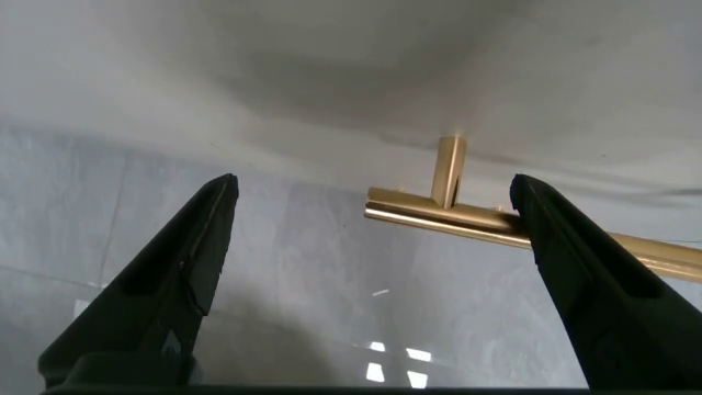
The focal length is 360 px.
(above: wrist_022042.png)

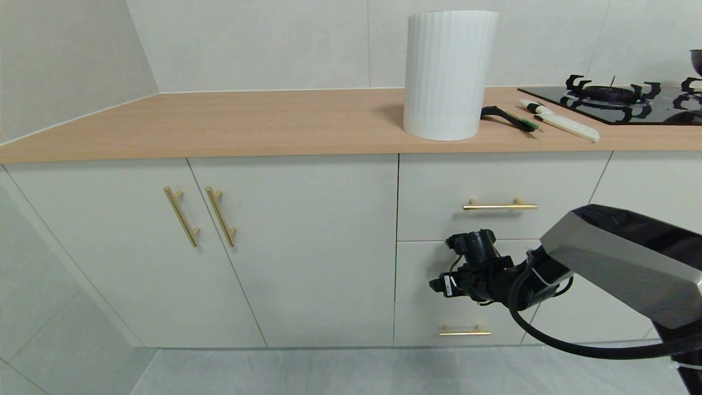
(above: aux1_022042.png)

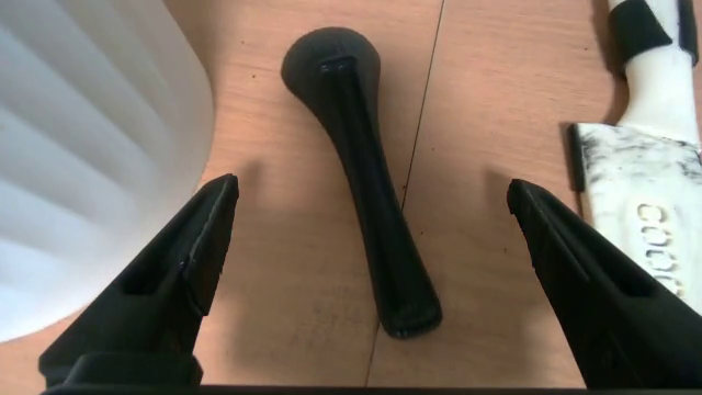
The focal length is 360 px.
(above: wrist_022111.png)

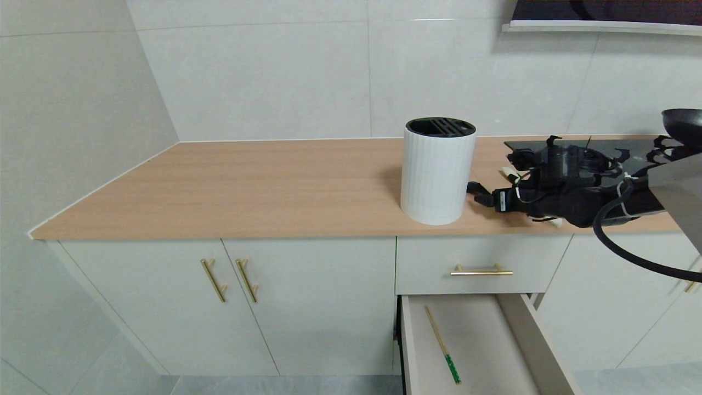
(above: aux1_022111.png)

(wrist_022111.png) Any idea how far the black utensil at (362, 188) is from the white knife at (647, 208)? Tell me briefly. Roughly 11.1 centimetres.
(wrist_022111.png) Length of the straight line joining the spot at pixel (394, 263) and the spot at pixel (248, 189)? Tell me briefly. They're about 7.6 centimetres apart.
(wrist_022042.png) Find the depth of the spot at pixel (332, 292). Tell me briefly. It's roughly 52.8 centimetres from the lens.
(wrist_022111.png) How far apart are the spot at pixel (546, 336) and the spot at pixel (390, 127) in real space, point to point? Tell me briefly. About 10.9 centimetres, straight-line.
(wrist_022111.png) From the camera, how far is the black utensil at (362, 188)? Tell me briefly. It's 14.4 centimetres away.
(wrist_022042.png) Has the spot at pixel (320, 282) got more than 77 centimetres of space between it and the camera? no
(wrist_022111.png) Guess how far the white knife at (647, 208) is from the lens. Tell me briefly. Roughly 13.7 centimetres.
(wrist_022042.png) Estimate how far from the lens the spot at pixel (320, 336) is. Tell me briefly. That's 52.6 centimetres.
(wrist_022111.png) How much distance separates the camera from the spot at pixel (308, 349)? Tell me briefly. It's about 14.9 centimetres away.
